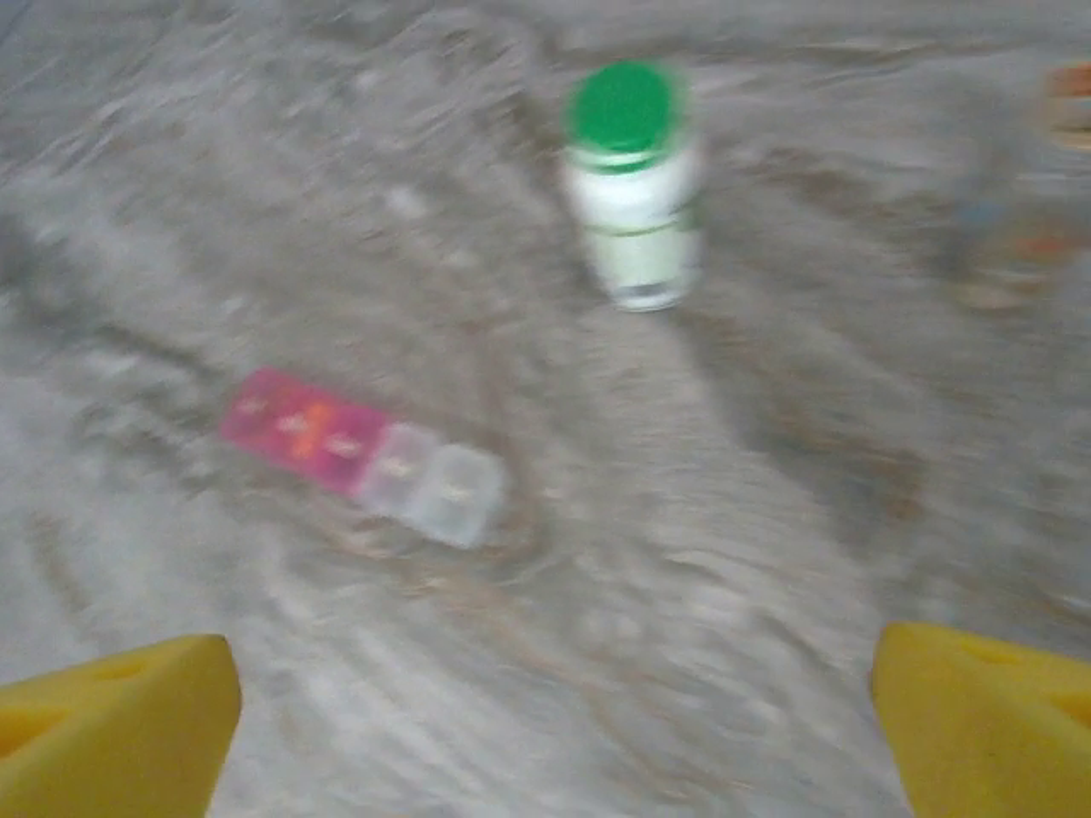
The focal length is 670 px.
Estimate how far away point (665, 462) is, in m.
0.290
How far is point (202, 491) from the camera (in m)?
0.336
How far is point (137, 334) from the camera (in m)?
0.388
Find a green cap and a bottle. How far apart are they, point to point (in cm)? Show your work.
Green cap: pixel (626, 106), depth: about 23.4 cm
Bottle: pixel (631, 166), depth: about 23.5 cm
Gap across the image: about 2.1 cm
Depth gap = 23.5 - 23.4 = 0.1 cm
Distance = sqrt(gap across the image^2 + depth gap^2) = sqrt(2.1^2 + 0.1^2) = 2.1 cm
